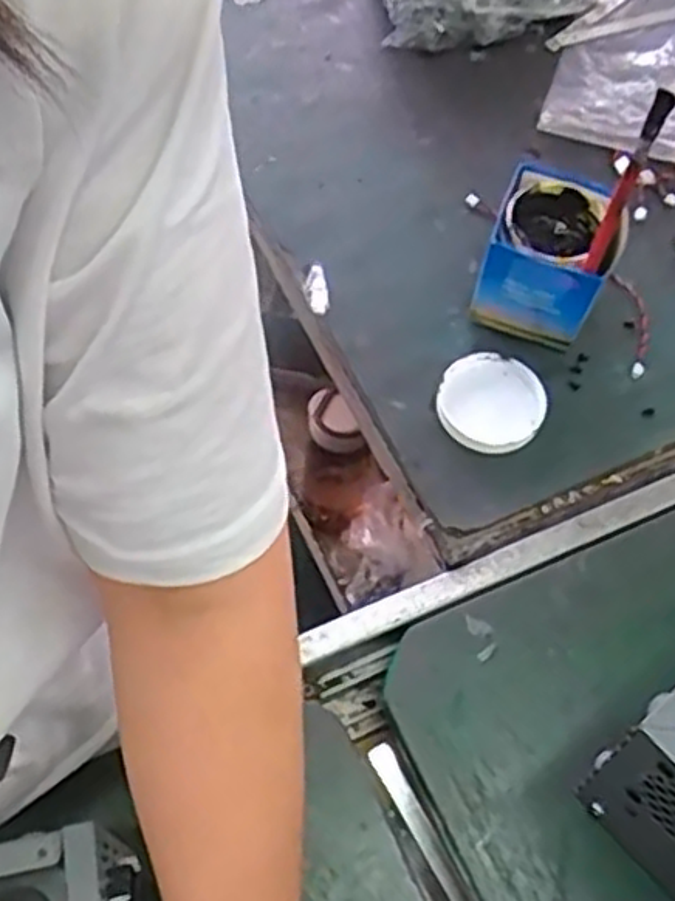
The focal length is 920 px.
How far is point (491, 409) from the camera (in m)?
0.74
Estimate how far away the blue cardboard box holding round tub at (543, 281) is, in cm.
76.2
